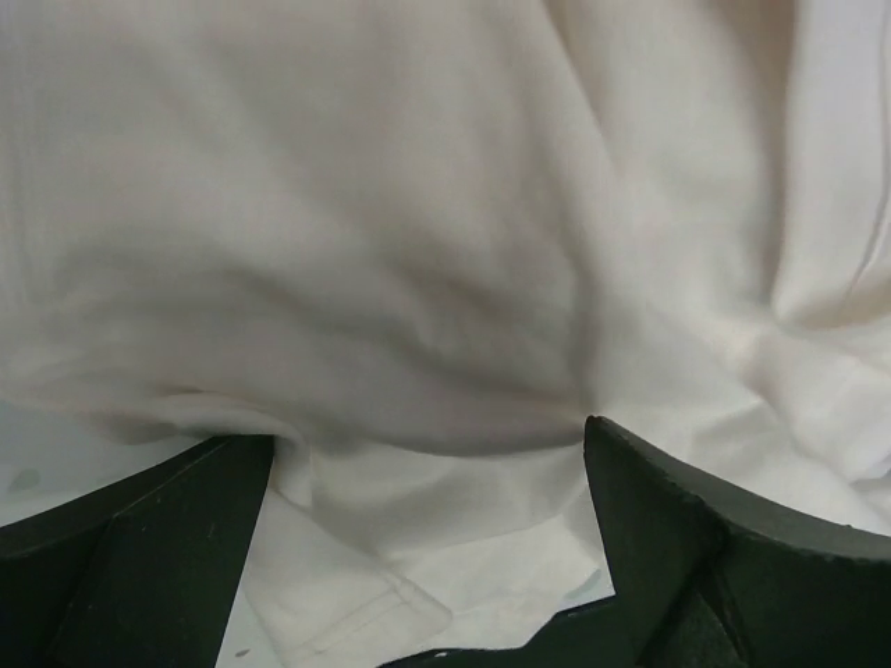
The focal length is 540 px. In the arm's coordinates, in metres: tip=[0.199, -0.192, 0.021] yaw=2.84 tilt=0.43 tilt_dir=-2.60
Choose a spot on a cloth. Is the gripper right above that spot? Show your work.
Cloth: pixel (400, 237)
Going straight down, the gripper lands at: (424, 428)
Gap right in the image ≈ -0.004 m
Gap up in the image ≈ 0.053 m
Image right, in the arm's axes = (cos(yaw), sin(yaw)) = (cos(2.84), sin(2.84)) = (-0.955, 0.297)
Image up, in the arm's axes = (-sin(yaw), cos(yaw)) = (-0.297, -0.955)
Move = gap right × image right + gap up × image up = -0.004 × (-0.955, 0.297) + 0.053 × (-0.297, -0.955) = (-0.012, -0.052) m
Goal = tip + move = (0.199, -0.192) + (-0.012, -0.052) = (0.187, -0.244) m
Distance to move = √((-0.012)² + (-0.052)²) = 0.053 m
Lined up (within 0.02 m)? 0.053 ≥ 0.02, so no
